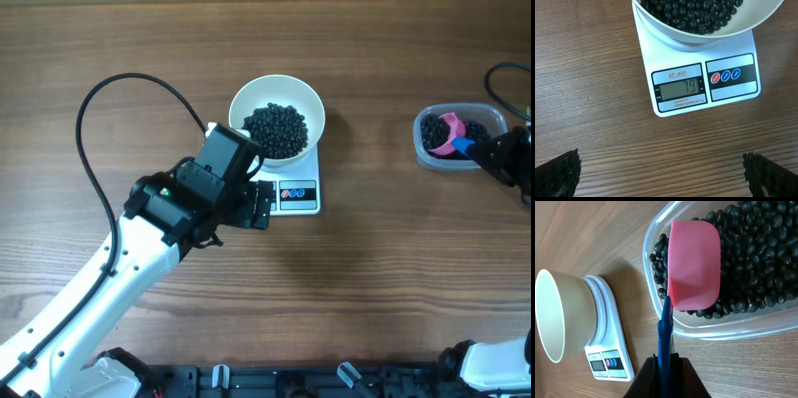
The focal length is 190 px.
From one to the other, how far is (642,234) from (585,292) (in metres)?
0.141

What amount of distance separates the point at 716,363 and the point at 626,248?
232 millimetres

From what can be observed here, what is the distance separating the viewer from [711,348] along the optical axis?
0.754 ft

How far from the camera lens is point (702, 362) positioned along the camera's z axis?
0.241m

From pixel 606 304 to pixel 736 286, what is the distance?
25.0 cm

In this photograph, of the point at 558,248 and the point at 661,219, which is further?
the point at 558,248

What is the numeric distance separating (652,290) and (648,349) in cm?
16.1

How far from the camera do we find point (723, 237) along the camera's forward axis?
6.55 inches

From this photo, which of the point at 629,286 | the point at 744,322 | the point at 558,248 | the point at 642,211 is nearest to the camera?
the point at 744,322

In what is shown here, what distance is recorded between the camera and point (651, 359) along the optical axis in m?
0.087

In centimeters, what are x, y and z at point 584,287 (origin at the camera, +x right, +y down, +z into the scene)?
(-14.3, -2.0, 33.2)

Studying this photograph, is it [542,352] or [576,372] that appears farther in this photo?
[542,352]

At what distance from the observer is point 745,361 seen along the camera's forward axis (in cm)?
20.1

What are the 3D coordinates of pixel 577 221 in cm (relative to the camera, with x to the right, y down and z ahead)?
(-21.3, -18.6, 44.9)

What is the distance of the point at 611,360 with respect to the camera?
361 mm

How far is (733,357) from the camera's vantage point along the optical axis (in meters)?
0.211

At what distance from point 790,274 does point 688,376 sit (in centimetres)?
11.4

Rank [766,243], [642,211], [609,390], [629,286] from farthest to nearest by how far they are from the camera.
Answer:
1. [609,390]
2. [629,286]
3. [642,211]
4. [766,243]

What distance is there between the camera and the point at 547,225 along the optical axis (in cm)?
59.7

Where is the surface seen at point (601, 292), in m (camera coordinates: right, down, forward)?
(-0.120, -0.013, 0.351)

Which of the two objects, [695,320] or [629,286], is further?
[629,286]

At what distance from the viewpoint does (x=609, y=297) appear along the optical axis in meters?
0.347

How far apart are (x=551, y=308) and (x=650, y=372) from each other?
407mm
